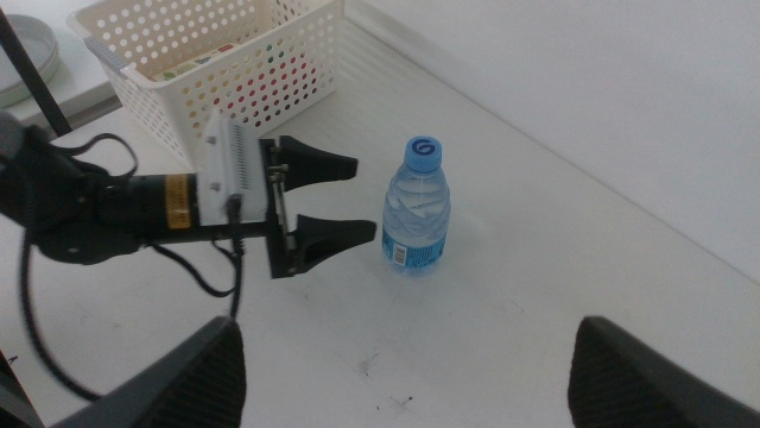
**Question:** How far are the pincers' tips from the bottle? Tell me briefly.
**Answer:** Looks like 14.2 inches.

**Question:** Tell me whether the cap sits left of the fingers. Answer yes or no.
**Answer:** No.

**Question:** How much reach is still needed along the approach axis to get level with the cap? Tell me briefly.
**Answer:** That'd be 13.0 inches.

